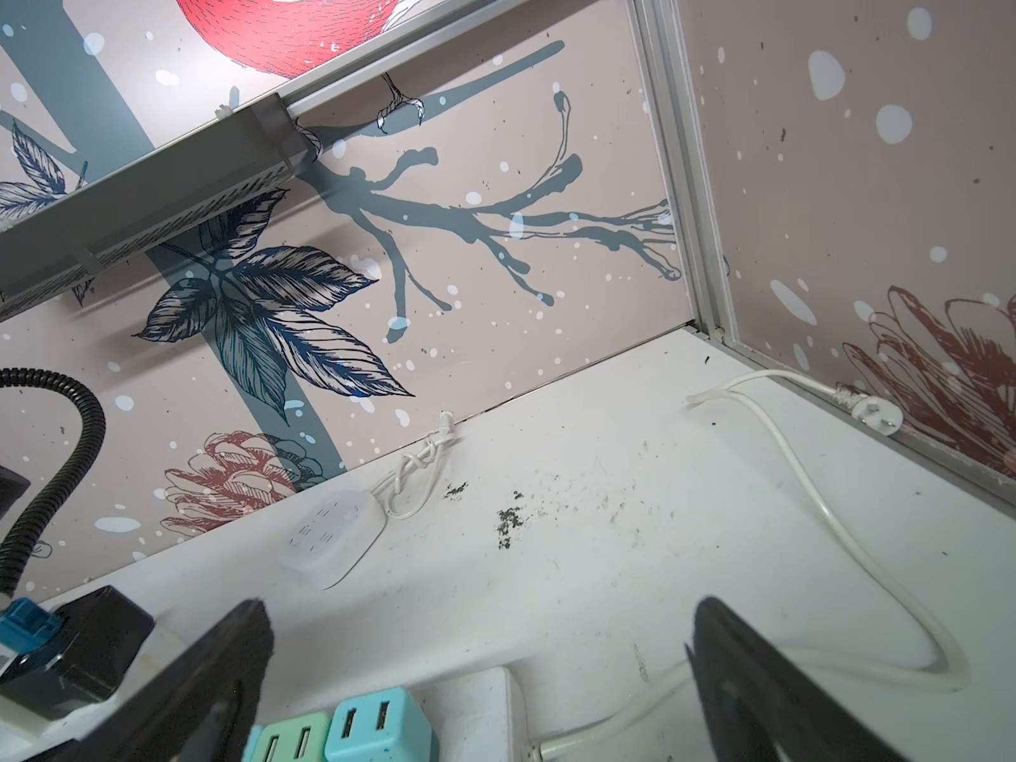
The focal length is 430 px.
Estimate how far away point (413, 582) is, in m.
0.378
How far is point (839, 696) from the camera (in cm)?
20.3
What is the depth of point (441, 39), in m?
0.447
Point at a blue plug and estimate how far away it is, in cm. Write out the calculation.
Position in the image: (378, 726)
Endpoints: (331, 724), (430, 724)
Apparent size = 430 - 331 = 99 px
True size ≈ 4.8 cm
Depth = focal length × true size / apparent size = 430 × 4.8 / 99 = 20.8 cm
